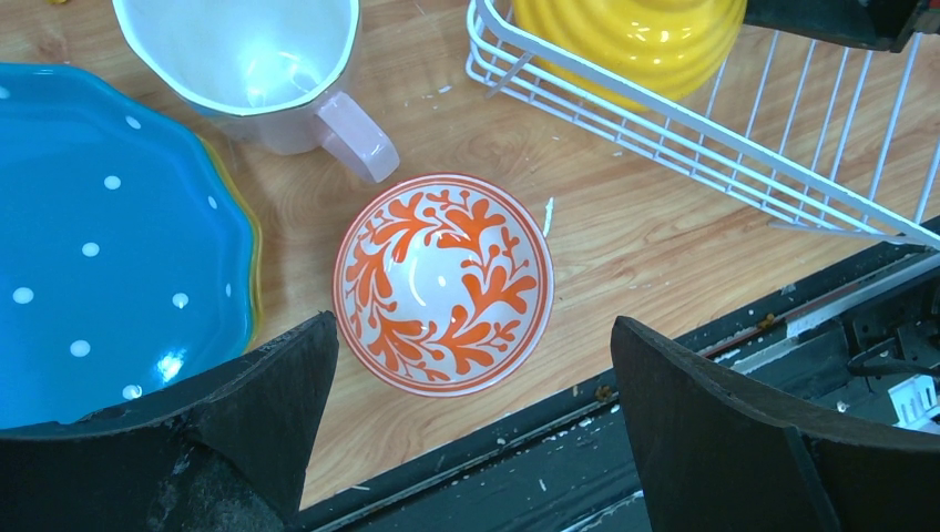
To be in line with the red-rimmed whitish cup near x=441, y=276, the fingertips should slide 2 centimetres left.
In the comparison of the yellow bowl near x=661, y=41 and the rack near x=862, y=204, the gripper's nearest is the yellow bowl.
